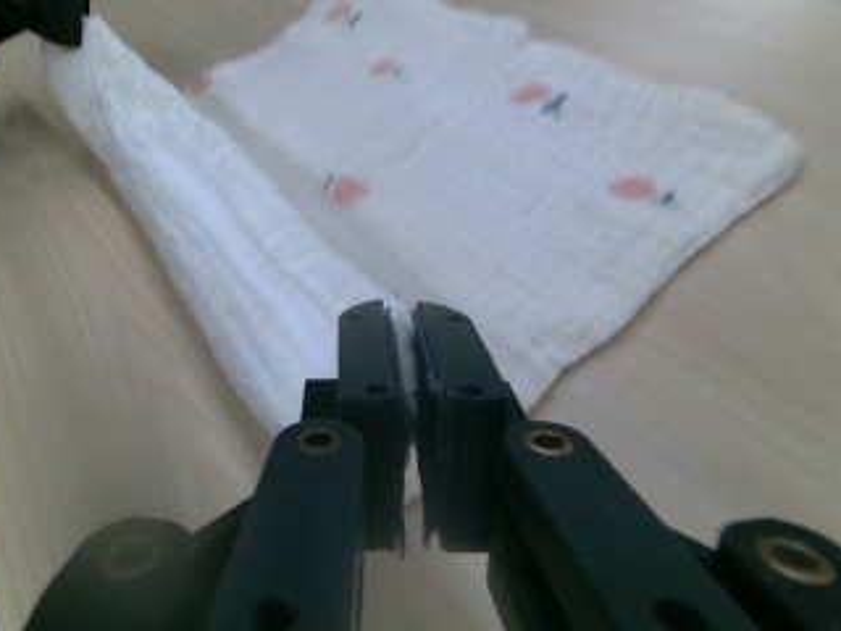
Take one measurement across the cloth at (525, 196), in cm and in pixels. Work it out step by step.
Physical span ≈ 23.3 cm
Edges: (146, 227), (793, 175)
Span in the image = √((793 - 146)² + (227 - 175)²) = 649 px
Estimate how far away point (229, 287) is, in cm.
18.6
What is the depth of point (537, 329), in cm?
18.0
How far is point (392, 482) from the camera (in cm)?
7.9
